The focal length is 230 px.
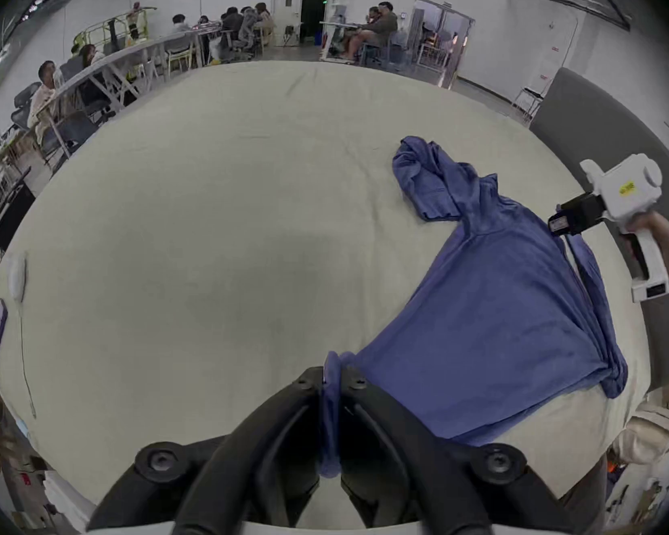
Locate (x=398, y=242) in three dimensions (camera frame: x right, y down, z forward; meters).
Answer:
(0.073, -0.028, 0.254)

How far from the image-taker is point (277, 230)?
24.2 cm

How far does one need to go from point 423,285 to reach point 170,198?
0.335m

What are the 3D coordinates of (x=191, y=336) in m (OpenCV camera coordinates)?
(-0.126, 0.061, 0.172)

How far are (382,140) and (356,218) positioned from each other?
0.217 meters

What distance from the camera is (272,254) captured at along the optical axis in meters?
0.226

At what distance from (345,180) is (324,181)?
0.030 metres

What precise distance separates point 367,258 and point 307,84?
0.623 meters

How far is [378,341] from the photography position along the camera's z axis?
19.6cm

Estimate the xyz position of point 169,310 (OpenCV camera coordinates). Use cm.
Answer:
(-15.6, 4.1, 18.0)

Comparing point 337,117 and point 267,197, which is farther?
point 337,117

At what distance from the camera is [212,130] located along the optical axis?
353 mm

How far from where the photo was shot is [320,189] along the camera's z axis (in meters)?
0.284

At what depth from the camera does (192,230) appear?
229 mm

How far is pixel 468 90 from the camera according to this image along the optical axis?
3.714m

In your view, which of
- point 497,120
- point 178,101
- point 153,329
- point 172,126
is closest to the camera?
point 153,329

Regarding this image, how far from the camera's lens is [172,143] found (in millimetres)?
325

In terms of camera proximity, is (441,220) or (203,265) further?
(441,220)

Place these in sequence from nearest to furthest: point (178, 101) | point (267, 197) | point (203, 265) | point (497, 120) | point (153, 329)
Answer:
point (153, 329), point (203, 265), point (267, 197), point (178, 101), point (497, 120)

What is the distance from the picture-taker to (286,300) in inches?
7.95

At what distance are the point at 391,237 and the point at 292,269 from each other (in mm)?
117

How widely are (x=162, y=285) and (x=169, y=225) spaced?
0.083 meters

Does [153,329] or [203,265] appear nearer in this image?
[153,329]
